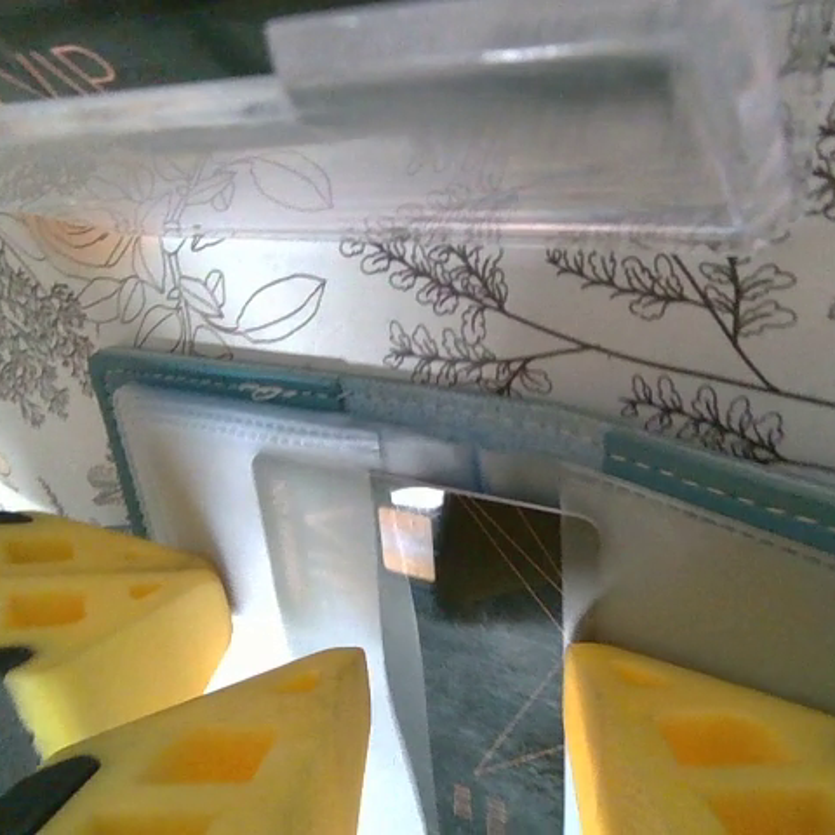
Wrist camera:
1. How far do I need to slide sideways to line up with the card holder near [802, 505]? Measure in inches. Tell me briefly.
1.4 in to the right, more or less.
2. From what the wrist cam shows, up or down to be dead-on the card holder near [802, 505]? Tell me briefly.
Up in the wrist-cam view.
